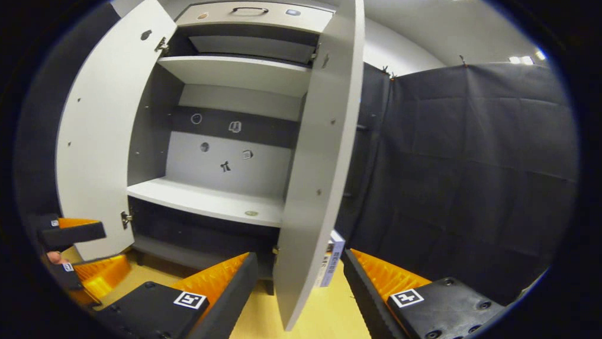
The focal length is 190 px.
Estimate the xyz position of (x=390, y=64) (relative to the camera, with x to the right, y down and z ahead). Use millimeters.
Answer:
(648, -855, 1054)

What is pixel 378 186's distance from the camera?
40.05 inches

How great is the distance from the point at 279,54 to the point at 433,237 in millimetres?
1153

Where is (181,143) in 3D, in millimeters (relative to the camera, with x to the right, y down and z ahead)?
(-464, -116, 625)

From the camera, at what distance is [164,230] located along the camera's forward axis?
55.4 centimetres

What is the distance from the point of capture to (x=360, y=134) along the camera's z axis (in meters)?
0.982

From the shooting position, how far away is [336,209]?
18.8 cm

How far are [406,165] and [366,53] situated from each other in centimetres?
89.1

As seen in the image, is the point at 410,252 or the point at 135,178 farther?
the point at 410,252

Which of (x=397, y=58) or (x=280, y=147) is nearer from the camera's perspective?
(x=280, y=147)

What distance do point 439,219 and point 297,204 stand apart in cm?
80.3

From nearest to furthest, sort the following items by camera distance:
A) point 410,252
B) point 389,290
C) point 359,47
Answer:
1. point 389,290
2. point 359,47
3. point 410,252

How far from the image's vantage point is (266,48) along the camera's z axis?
564 mm

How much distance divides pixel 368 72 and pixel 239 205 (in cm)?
111.3

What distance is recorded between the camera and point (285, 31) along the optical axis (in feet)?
1.407

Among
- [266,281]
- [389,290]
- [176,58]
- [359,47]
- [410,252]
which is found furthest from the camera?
[410,252]

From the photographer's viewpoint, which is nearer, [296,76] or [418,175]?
[296,76]

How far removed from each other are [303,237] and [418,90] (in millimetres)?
1157

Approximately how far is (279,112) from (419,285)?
27.75 inches

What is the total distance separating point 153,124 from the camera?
469 millimetres

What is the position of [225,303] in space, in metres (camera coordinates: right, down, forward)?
(-0.039, 0.080, 0.070)

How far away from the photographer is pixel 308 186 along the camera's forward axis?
27.8cm

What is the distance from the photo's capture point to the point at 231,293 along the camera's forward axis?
8.1 cm
